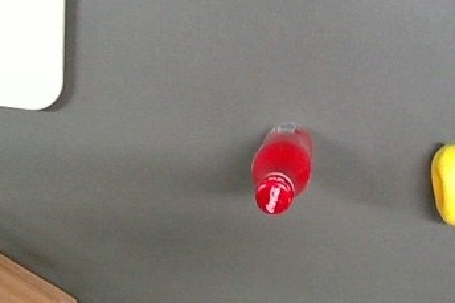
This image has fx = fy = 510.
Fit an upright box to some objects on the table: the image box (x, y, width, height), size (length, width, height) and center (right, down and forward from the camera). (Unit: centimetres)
red bottle: [251, 123, 61, 91], [4.7, 4.5, 18.4], [5.2, 0.4, 45.7] cm

